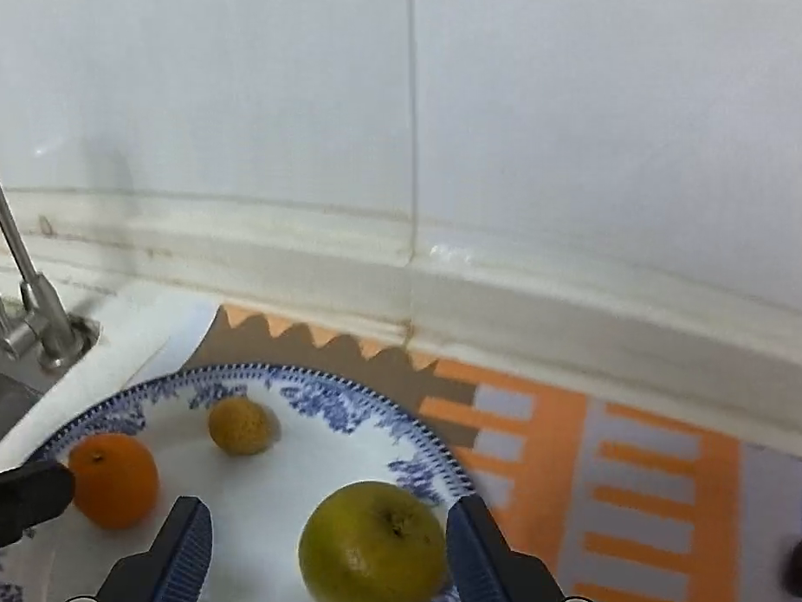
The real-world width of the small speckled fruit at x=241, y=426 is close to 3 centimetres.
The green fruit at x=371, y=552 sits 16 centimetres from the camera.
